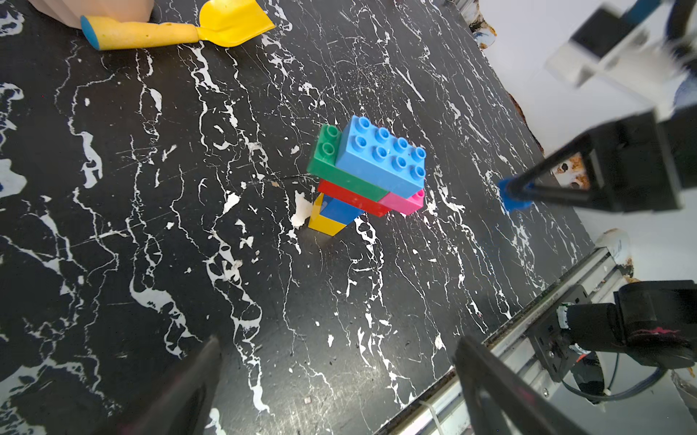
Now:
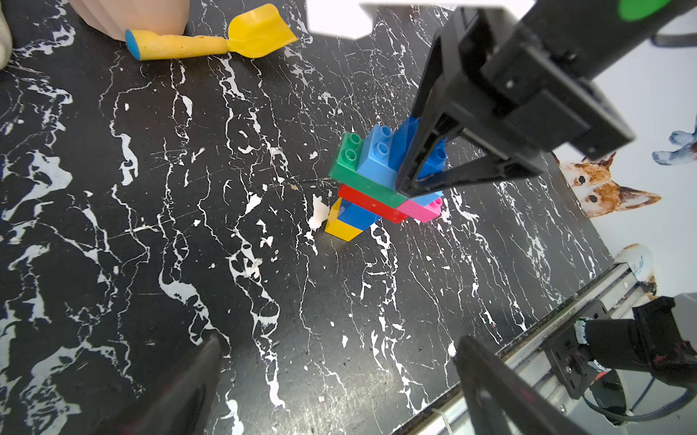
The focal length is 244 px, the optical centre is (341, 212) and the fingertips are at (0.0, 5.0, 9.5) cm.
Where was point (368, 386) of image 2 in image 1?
[355, 384]
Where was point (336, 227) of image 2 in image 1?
[319, 222]
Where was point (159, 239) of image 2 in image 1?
[128, 245]
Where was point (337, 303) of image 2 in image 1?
[322, 302]
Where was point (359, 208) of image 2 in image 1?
[341, 203]
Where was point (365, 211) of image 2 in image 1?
[348, 205]
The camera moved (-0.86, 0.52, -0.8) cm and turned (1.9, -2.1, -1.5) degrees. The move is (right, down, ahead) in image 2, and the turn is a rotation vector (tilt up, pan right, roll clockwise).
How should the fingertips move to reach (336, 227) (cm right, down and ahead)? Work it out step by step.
Match in image 1: (319, 222)
Lens distortion: small
With the camera's turn undone = (319, 222) rotated by (-1.9, 2.1, 1.5) degrees = (328, 230)
Shift in x = 328 - 336 = -8 px, too small to triangulate
Depth ≈ 26.5 cm
Right of the camera = (x - centre x) · depth / focal length = (336 - 341) · 26.5 / 244 = -0.5 cm
Down from the camera = (y - centre y) · depth / focal length = (227 - 212) · 26.5 / 244 = 1.6 cm
Offset = (right, down, depth) - fingertips = (-0.5, 1.6, 26.5) - (0.0, 5.0, 9.5) = (-0.5, -3.4, 17.0) cm
If I closed now, would that point be between the fingertips? no
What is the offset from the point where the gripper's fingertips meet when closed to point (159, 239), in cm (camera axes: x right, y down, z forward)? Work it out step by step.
Match in image 1: (128, 245)
Lens distortion: small
With the camera's turn undone = (128, 245) rotated by (-1.9, 2.1, 1.5) degrees = (141, 247)
Shift in x = 141 - 159 = -18 px
Pixels from centre = 141 - 341 = -200 px
Depth = (focal length · move right - pixels from centre · move ahead) / shift = (244 · (-0.86) - (-200) · (-0.8)) / (-18) = (-209.84 - 160) / (-18) = -369.84 / (-18) = 20.5 cm
Right of the camera = (x - centre x) · depth / focal length = (159 - 341) · 20.5 / 244 = -15.3 cm
Down from the camera = (y - centre y) · depth / focal length = (239 - 212) · 20.5 / 244 = 2.3 cm
Offset = (right, down, depth) - fingertips = (-15.3, 2.3, 20.5) - (0.0, 5.0, 9.5) = (-15.3, -2.7, 11.0) cm
If I closed now, would that point be between the fingertips? no
